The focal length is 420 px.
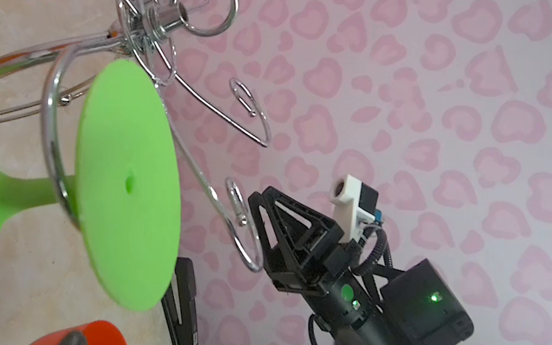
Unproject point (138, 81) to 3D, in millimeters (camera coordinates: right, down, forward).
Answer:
(-50, -31, 143)

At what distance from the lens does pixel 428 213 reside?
2.570ft

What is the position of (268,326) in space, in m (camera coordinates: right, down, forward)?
(-0.023, 0.267, 0.845)

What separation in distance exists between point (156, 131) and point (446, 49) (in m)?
0.718

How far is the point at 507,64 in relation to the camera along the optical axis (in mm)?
746

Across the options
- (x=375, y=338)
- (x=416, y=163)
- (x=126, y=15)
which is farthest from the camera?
(x=416, y=163)

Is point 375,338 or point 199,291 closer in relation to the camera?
point 375,338

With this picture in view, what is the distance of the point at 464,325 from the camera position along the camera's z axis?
456 millimetres

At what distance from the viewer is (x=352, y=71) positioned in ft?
2.618

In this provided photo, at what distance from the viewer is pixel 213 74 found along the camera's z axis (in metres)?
0.857

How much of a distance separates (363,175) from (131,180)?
0.700m

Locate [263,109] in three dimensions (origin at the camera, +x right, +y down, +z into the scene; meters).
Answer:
(-0.031, -0.120, 0.838)

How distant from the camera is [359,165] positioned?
0.805 meters

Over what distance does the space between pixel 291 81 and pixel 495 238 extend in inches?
16.35

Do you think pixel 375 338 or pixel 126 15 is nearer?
pixel 126 15

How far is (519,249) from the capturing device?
0.757 m

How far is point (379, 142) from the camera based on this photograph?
79.5 centimetres

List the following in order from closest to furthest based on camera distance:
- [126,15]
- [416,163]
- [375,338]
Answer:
[126,15] → [375,338] → [416,163]

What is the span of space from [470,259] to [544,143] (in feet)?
0.679

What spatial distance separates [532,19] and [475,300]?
0.435m

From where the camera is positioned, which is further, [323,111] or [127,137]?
[323,111]

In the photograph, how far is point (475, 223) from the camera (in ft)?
2.523

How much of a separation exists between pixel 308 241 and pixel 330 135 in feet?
1.278
